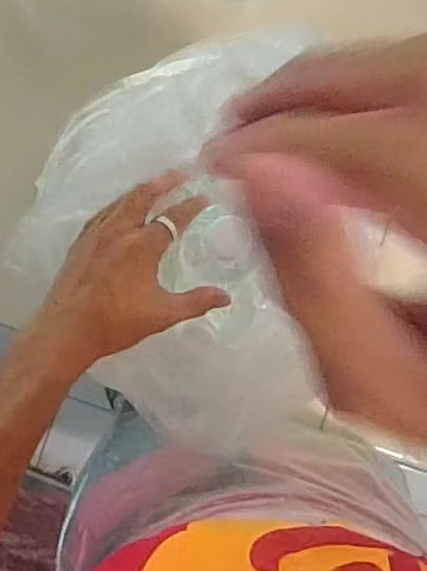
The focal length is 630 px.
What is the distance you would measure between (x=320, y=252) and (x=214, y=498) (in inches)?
13.24

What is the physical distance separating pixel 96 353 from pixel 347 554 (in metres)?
0.190

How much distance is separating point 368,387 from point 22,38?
0.661 meters

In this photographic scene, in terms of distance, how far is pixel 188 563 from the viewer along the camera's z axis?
0.336 metres

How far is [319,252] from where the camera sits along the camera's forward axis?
0.135m

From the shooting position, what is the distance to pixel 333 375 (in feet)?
0.501

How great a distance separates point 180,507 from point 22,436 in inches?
4.76

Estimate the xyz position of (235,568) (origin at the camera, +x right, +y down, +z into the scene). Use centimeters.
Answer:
(1.1, 14.2, 32.6)

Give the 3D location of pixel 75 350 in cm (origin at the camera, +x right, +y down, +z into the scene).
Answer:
(-9.1, 4.2, 40.8)

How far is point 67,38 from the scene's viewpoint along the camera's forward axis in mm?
699

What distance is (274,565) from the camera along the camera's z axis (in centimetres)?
32.4

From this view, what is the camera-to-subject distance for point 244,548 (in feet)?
1.106

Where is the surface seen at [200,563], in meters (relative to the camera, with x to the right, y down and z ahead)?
(-0.007, 0.144, 0.334)

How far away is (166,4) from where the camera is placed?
0.707m

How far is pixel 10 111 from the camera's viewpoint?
70.6 centimetres

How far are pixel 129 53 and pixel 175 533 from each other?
0.554m

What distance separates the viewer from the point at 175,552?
0.346 metres
